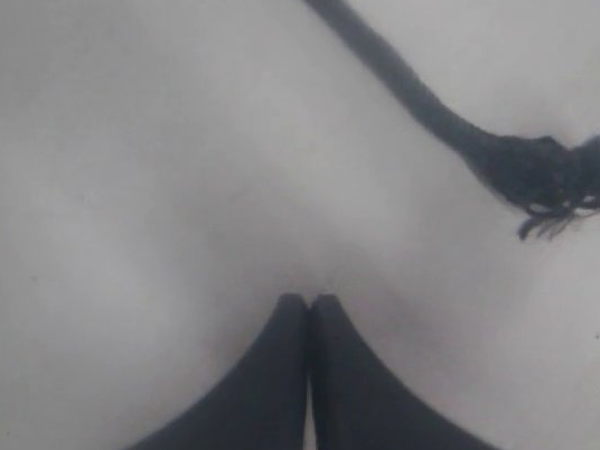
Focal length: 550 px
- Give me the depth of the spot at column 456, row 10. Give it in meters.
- 0.13m
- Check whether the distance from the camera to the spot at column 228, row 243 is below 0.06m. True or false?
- false
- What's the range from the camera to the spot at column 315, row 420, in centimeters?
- 10cm
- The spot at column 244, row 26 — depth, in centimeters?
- 13cm
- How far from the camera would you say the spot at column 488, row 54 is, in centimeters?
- 13cm
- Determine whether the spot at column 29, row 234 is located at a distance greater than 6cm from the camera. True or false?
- true
